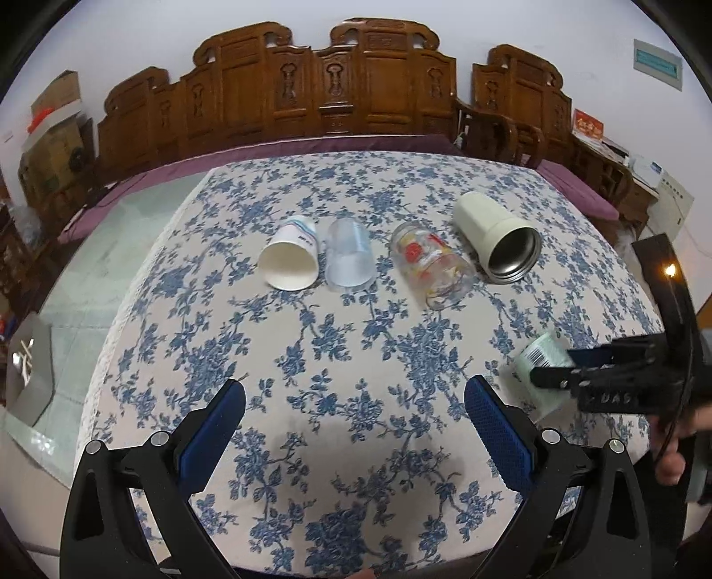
(1) If you stuck a marker halfway between the cream steel-lined tumbler at (496,234) and the white paper cup at (292,261), which side of the marker would the white paper cup at (292,261) be on, right or left?
Solution: left
(2) If the white paper cup at (292,261) were pushed toward the left edge of the photo, would it get horizontally farther from the cream steel-lined tumbler at (496,234)?
Solution: yes
